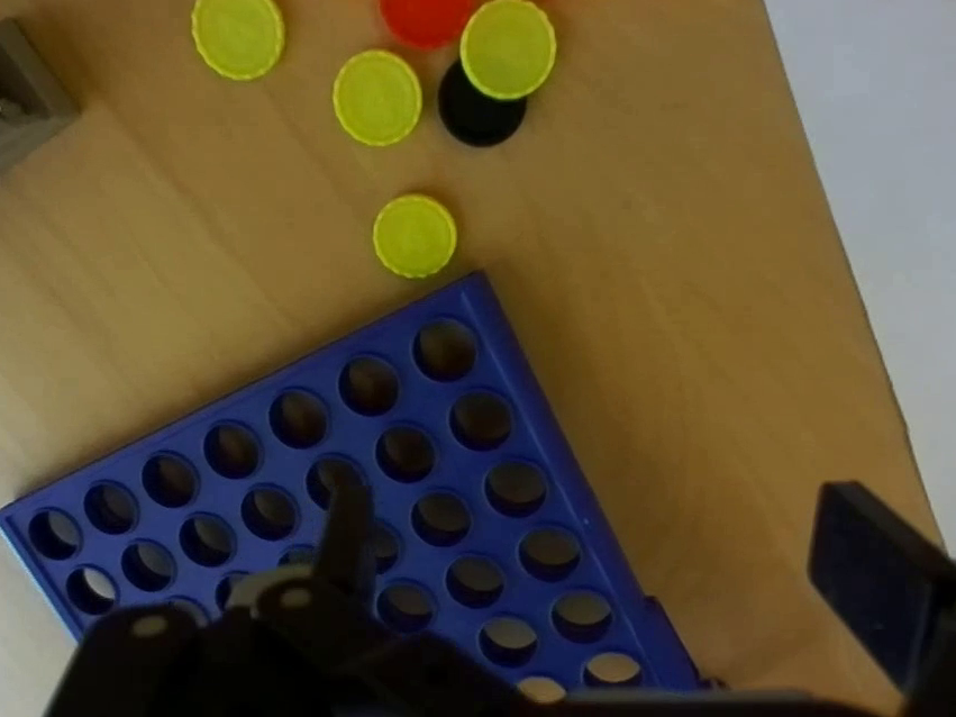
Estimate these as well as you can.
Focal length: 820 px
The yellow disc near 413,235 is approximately 33 mm in width.
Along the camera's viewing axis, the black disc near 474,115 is 291 mm out.
